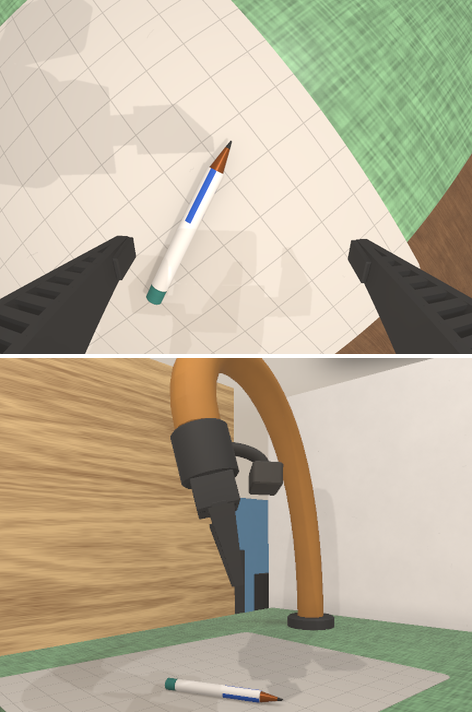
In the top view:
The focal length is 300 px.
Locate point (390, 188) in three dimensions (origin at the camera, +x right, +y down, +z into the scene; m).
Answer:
(0.132, 0.010, 0.228)

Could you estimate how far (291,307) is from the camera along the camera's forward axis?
0.225 m

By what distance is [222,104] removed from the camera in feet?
0.700

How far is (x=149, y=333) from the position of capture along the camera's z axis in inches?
8.53

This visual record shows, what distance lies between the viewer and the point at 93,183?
0.208 m

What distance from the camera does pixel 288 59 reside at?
0.216m

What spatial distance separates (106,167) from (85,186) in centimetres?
2.3

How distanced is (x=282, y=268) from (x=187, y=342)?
10.3 centimetres

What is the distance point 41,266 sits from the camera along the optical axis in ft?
0.678

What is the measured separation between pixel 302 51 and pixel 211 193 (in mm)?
132

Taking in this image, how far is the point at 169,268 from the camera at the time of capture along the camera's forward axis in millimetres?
203

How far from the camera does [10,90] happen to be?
0.648 ft

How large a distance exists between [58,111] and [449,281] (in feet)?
4.779

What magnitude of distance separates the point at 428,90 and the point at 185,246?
10.00 inches

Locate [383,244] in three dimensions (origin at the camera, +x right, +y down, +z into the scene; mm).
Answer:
(127, 59, 230)

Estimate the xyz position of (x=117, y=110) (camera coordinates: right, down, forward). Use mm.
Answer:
(-90, -50, 207)

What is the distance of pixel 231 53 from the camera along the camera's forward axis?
21.2 centimetres
